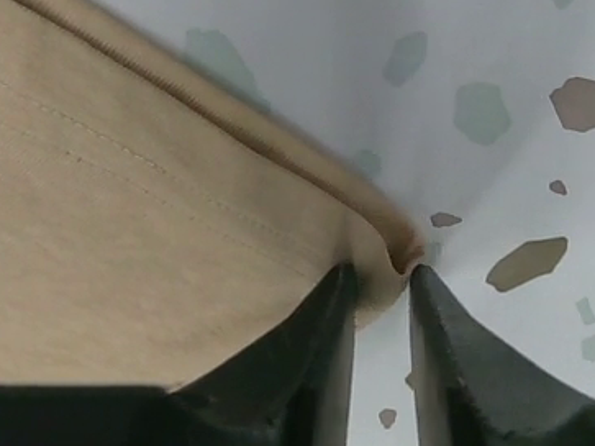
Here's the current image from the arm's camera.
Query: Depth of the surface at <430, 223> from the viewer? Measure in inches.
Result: Depth: 5.6 in.
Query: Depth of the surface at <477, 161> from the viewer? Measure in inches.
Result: Depth: 5.3 in.
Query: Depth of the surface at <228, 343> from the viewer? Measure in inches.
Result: Depth: 6.4 in.
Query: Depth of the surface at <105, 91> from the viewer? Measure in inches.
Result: Depth: 4.9 in.
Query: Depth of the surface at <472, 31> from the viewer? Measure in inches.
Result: Depth: 4.6 in.
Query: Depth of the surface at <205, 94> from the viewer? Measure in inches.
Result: Depth: 4.9 in.
